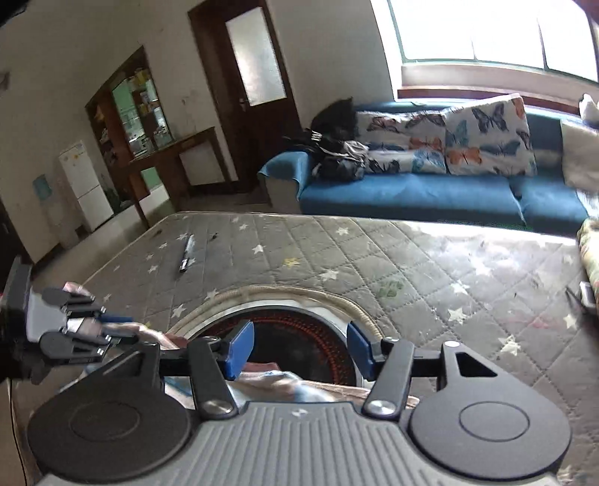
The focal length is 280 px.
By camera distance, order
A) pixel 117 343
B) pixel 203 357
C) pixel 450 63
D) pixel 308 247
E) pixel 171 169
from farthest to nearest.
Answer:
1. pixel 171 169
2. pixel 450 63
3. pixel 308 247
4. pixel 117 343
5. pixel 203 357

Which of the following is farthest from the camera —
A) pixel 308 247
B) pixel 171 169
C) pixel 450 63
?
pixel 171 169

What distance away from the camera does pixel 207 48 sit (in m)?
2.010

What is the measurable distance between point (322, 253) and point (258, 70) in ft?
8.725

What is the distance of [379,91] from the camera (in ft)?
5.391

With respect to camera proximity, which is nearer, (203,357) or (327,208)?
(203,357)

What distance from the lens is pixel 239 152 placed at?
2.667 metres

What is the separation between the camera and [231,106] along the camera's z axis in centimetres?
245.2

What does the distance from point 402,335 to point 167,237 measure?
59.4 centimetres

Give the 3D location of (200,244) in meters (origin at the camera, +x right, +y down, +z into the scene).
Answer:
(-0.207, -0.030, 0.563)

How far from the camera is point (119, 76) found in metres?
2.689

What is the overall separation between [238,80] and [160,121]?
1432mm

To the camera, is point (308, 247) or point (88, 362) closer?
point (88, 362)

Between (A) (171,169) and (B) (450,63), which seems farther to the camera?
(A) (171,169)

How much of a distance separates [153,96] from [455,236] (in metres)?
3.911

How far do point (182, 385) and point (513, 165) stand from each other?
5.796 ft

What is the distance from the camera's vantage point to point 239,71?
2.261m

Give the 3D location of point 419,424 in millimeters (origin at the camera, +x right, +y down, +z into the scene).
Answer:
(25, 35, 47)

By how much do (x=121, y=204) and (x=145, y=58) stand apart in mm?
2754

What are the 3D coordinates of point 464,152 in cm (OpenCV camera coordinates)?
(96.4, -61.7, 132.5)

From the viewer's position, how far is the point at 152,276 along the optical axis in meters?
0.506

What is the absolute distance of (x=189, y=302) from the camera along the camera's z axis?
1.342 feet

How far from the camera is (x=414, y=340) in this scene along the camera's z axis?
26.3 centimetres
